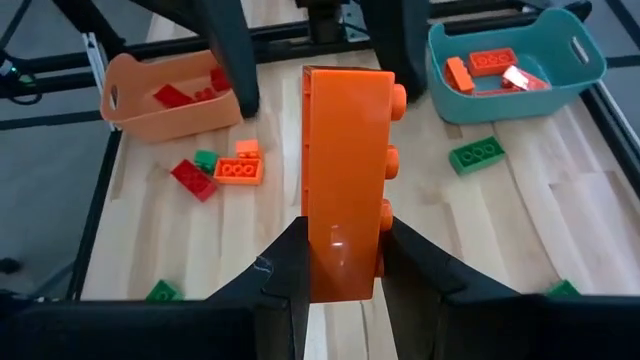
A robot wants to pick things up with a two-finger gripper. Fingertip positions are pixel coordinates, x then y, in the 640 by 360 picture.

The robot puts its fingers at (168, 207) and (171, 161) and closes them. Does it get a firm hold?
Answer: No

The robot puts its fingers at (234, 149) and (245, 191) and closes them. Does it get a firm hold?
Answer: Yes

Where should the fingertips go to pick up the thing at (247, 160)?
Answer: [[217, 151], [224, 193]]

